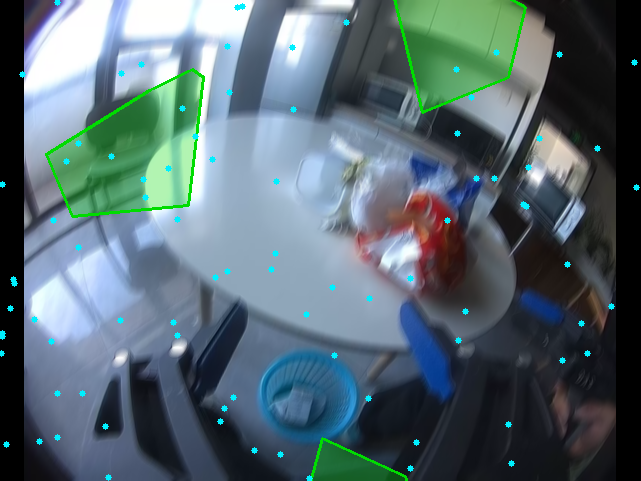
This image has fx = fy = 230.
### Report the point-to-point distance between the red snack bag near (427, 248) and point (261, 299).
approx. 12.7 cm

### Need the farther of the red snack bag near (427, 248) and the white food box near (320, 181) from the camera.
the white food box

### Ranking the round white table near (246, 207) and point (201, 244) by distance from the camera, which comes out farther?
the round white table near (246, 207)

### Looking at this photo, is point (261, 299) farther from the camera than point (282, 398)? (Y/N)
N

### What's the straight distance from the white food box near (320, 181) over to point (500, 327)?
approx. 161.0 cm

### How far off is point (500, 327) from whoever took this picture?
approx. 110.8 cm

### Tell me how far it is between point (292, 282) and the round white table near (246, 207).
approx. 10.2 cm

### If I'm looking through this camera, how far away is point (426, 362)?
approx. 7.3 cm

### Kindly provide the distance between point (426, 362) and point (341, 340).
approx. 7.4 cm

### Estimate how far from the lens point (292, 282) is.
approx. 16.7 cm

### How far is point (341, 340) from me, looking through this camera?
approx. 13.9 cm

